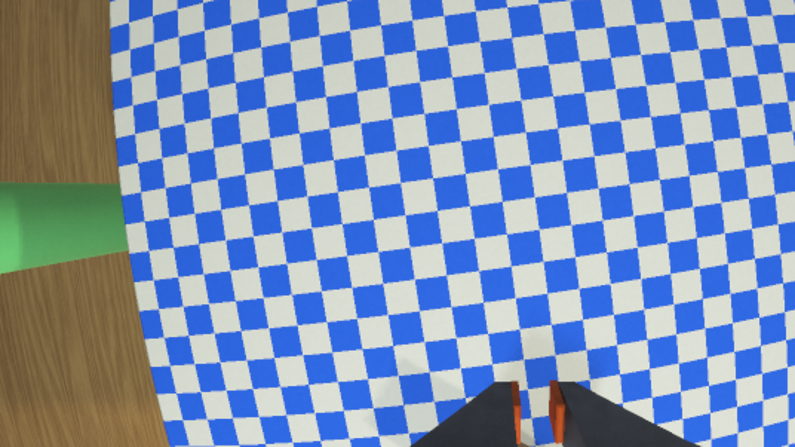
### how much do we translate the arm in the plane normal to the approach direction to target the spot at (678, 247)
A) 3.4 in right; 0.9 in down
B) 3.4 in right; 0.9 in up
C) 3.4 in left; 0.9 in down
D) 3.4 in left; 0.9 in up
B

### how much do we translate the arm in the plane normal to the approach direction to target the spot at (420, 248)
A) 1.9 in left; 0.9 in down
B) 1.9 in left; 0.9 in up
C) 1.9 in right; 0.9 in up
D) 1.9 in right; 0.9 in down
B

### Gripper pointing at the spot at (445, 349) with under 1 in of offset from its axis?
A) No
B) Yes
A

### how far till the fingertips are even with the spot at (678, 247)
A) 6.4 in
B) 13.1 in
A

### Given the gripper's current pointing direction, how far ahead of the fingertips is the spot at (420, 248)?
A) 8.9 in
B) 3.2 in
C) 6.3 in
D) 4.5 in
C

